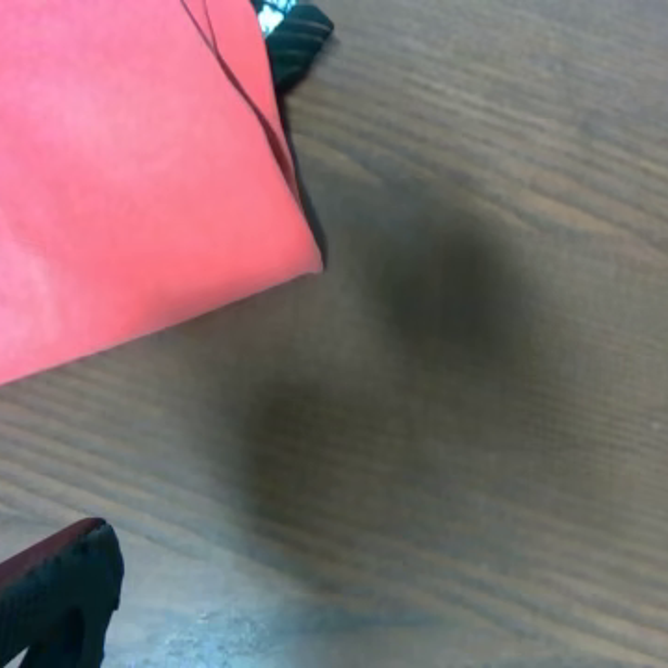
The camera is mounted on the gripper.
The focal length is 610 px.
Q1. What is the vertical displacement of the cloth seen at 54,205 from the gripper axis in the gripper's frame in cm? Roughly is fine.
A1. Target offset 2 centimeters up.

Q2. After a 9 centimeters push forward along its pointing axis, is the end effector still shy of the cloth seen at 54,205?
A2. Yes

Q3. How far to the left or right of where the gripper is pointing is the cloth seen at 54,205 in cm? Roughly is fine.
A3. From here, 13 centimeters to the left.

